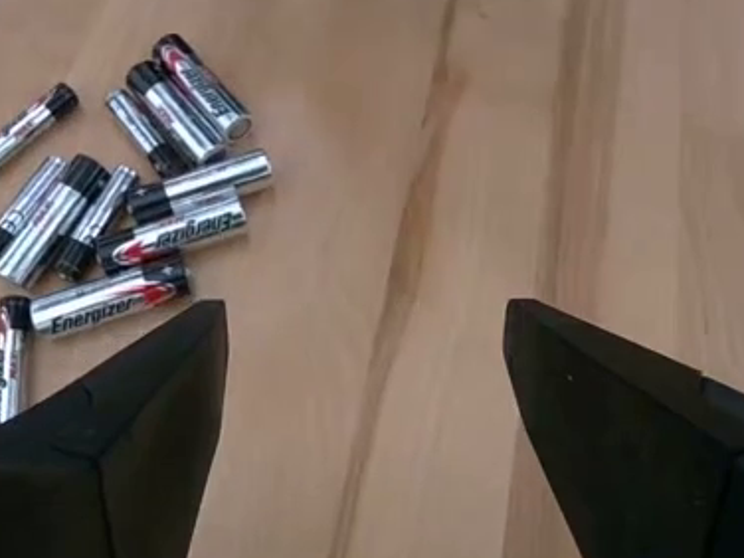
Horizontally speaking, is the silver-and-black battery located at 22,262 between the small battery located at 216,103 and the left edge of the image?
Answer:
yes
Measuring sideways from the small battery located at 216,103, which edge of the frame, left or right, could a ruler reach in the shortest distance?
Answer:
left
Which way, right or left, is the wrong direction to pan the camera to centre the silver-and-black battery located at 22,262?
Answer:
right
